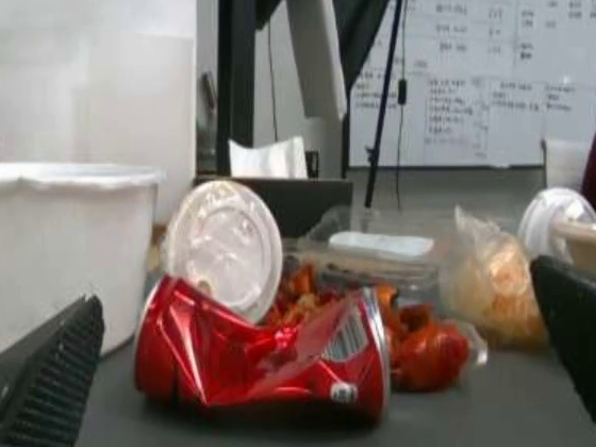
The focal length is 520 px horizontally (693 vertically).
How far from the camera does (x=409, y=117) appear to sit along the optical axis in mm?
2759

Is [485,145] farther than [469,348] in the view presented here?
Yes

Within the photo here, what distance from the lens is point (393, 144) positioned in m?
2.77

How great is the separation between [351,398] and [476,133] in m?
2.78

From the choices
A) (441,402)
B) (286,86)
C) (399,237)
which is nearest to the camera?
(441,402)

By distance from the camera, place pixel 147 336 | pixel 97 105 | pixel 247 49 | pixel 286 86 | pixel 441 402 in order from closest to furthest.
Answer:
pixel 147 336 < pixel 441 402 < pixel 97 105 < pixel 247 49 < pixel 286 86

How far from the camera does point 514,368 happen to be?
35.1 centimetres

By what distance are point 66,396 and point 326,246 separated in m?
0.50

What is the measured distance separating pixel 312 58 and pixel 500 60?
179.6 cm

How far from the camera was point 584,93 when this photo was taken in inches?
115.19

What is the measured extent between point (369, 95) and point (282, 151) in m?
1.99

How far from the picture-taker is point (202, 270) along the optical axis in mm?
364

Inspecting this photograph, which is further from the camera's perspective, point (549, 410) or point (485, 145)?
point (485, 145)

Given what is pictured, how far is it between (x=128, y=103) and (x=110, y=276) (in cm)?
46.9

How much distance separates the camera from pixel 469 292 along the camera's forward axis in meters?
0.39

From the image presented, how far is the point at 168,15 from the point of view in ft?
2.51

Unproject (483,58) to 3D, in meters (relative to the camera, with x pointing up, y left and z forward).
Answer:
(0.651, -0.974, 2.811)

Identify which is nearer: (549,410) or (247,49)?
(549,410)

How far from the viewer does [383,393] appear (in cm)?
25.5

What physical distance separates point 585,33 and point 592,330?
3260mm

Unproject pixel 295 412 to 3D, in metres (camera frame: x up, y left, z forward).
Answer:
(-0.076, 0.002, 0.277)

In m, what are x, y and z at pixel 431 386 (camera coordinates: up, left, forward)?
(-0.073, -0.079, 0.309)

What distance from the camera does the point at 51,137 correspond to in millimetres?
752
